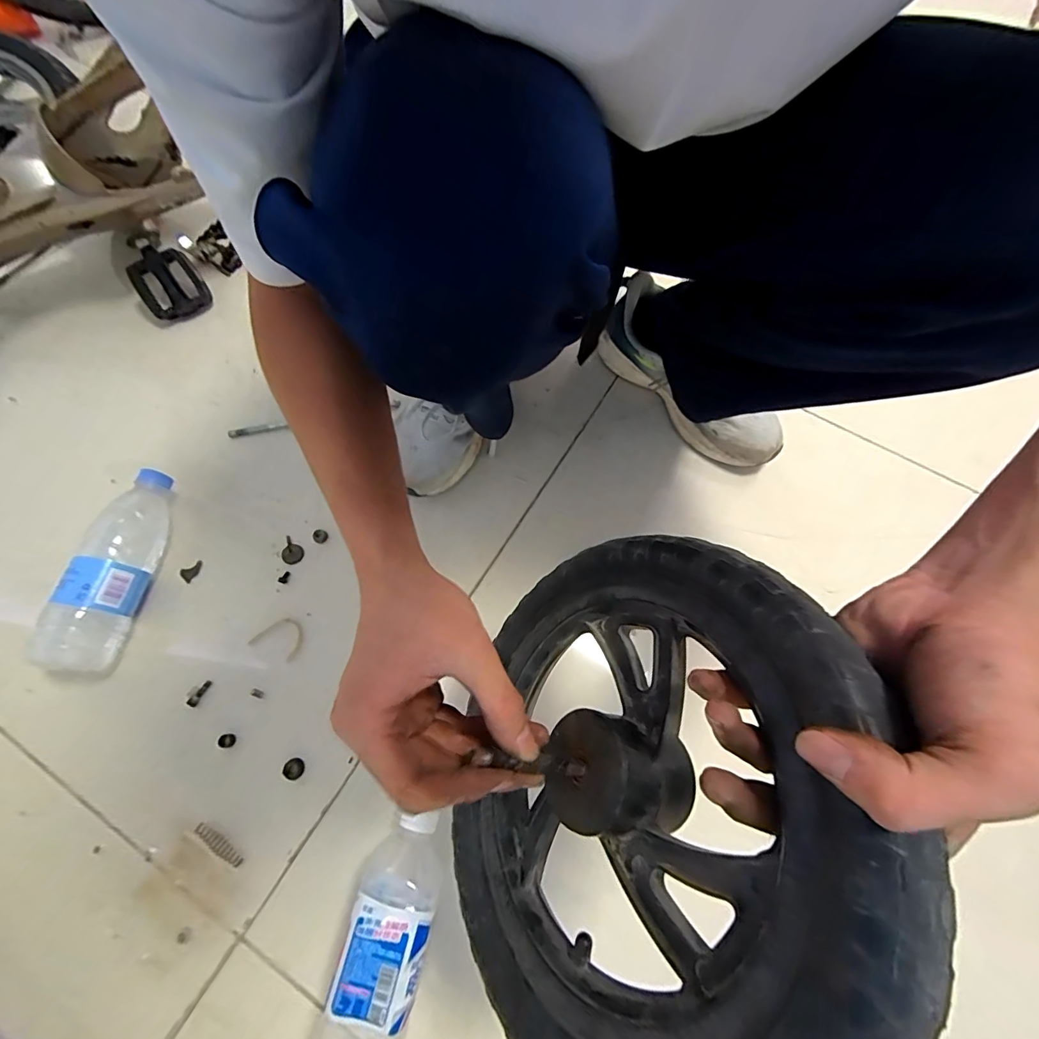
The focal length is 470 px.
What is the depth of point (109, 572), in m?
0.447
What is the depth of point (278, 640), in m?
0.486
